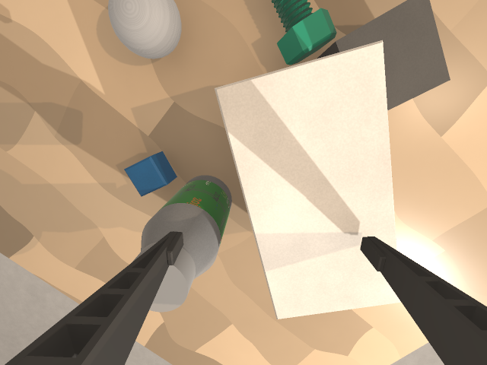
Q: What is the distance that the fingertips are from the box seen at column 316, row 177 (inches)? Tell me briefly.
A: 1.3 in in a straight line.
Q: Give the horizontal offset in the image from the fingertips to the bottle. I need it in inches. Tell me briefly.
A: 1.4 in left, more or less.
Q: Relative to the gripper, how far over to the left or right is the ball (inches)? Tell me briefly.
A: Just about 2.7 in left.
